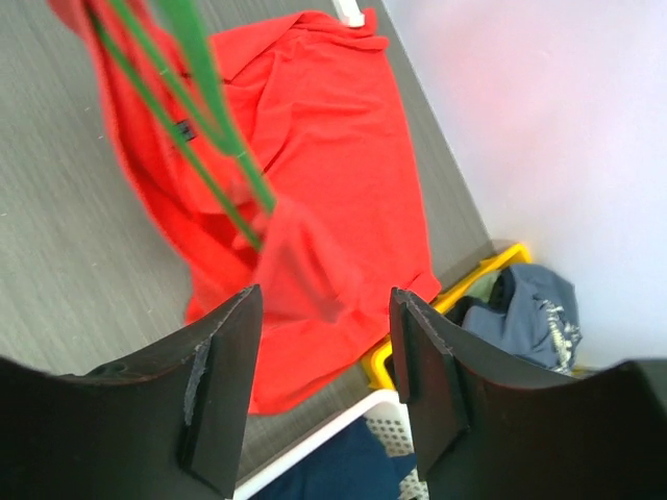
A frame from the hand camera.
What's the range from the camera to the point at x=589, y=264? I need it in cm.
Close to 63.7 centimetres.

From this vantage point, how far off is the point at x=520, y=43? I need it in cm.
Estimated at 57.9 centimetres.

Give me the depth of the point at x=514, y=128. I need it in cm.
63.7 centimetres or so.

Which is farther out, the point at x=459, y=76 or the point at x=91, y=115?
The point at x=459, y=76 lies farther out.

